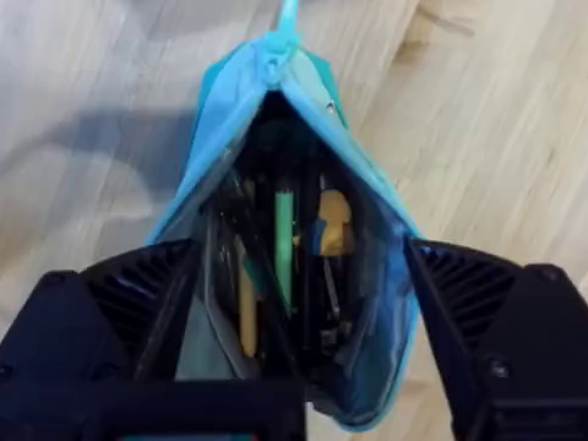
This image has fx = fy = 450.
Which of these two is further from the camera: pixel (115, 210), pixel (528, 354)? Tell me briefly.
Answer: Pixel (115, 210) is farther.
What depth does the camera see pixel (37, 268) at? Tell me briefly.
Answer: Depth: 27.4 cm.
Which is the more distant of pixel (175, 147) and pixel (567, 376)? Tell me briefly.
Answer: It would be pixel (175, 147).
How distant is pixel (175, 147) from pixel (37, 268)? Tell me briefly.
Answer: 11.2 cm
